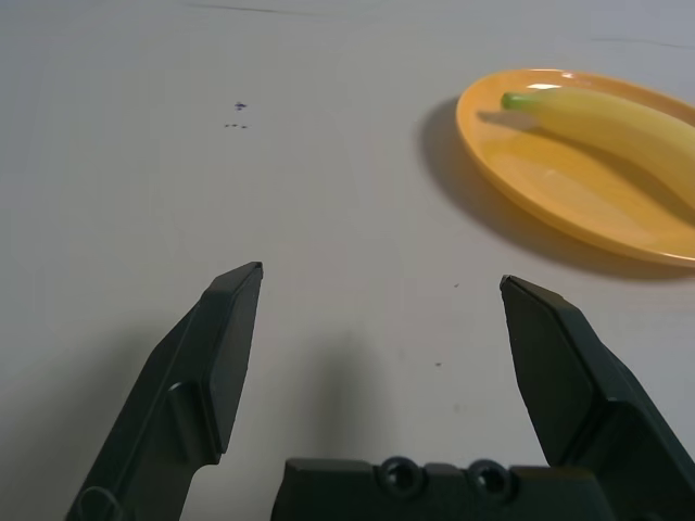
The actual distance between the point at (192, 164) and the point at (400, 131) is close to 0.13 m.
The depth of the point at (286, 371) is 0.17 m.
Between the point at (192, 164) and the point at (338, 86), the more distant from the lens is the point at (338, 86).
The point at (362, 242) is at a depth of 0.21 m.
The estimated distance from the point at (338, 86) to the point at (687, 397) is 0.26 m.
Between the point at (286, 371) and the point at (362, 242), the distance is 0.08 m.
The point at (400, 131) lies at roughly 0.27 m from the camera.
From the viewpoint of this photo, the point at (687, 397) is 0.16 m away.
